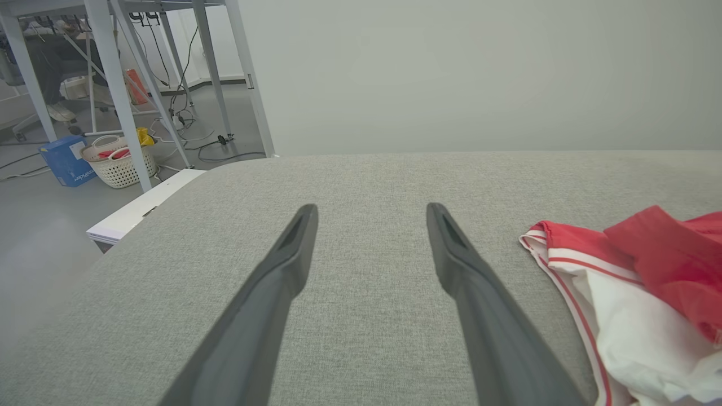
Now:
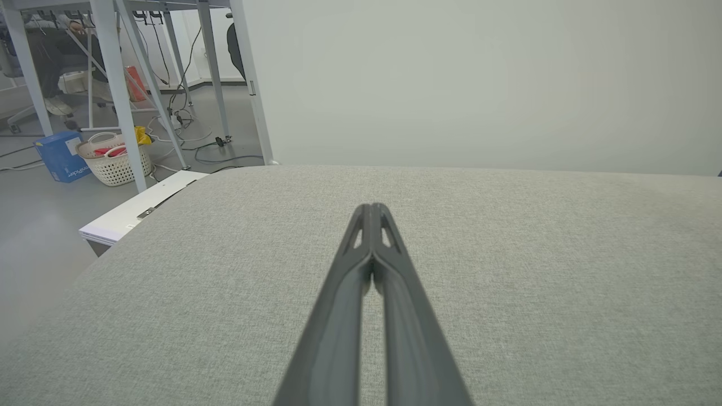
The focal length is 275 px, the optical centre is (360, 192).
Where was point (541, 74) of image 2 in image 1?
[545, 52]
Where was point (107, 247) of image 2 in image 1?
[112, 245]
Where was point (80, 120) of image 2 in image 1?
[84, 125]
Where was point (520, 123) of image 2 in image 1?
[524, 104]
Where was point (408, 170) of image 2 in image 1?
[411, 155]
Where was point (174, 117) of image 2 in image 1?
[175, 118]
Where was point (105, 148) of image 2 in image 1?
[109, 150]
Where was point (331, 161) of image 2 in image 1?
[333, 152]
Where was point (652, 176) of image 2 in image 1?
[663, 152]
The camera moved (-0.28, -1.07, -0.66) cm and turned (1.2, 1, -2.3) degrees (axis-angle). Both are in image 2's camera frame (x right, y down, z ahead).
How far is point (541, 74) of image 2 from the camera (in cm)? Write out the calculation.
Match in image 1: (545, 52)
Lens distortion: small
Corrected for the turn = (545, 52) rotated by (-1.2, -1, 2.3) degrees = (542, 68)
Disparity in y = 68 - 74 = -6 px, too small to triangulate
Estimated depth ≈ 56.6 cm
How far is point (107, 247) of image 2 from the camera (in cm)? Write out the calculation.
Match in image 1: (112, 245)
Lens distortion: too large to triangulate
Estimated depth ≈ 65.6 cm
